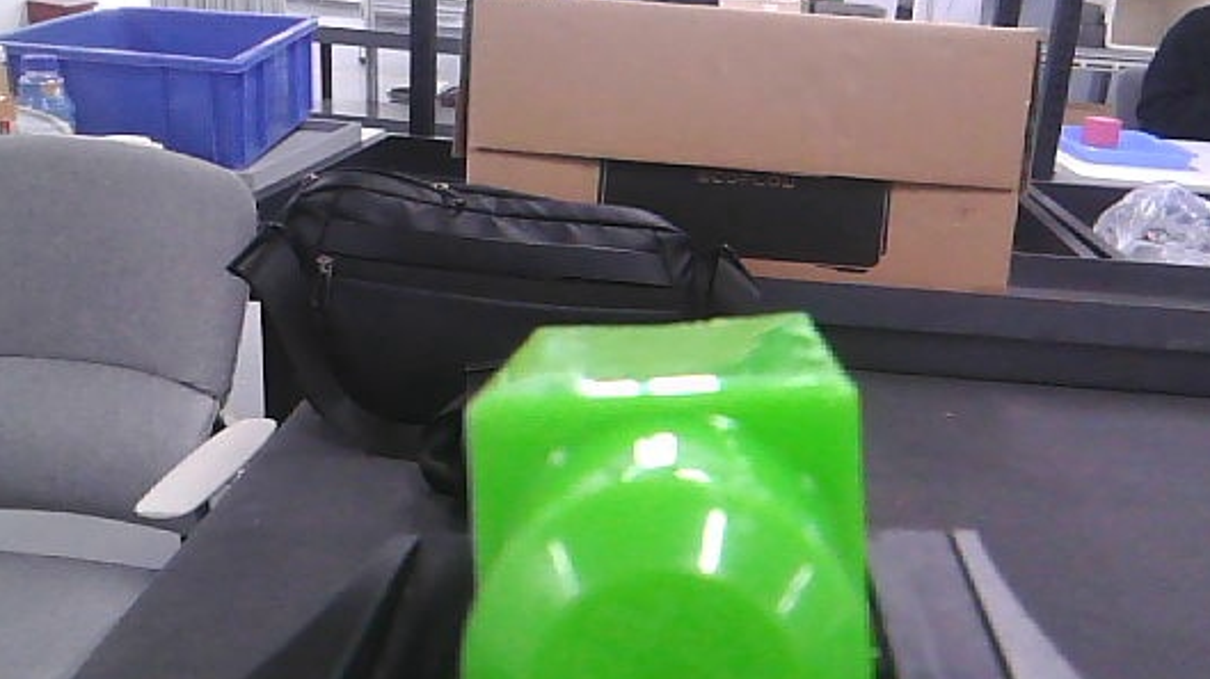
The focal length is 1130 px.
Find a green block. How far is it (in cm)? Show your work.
Location: (666, 472)
Edge pixels: (474, 600), (868, 600)
Apparent size = 868 - 474 = 394 px
Physical size ≈ 2.8 cm
Distance = focal length · physical size / apparent size = 1130 · 2.8 / 394 = 8.0 cm
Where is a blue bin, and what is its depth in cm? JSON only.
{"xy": [154, 76], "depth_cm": 142.6}
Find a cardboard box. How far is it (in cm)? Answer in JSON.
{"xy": [751, 122], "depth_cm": 89.9}
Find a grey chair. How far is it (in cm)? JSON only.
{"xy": [76, 314], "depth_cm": 117.7}
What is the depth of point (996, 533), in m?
0.694
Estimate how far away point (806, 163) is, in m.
0.906
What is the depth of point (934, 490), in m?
0.742
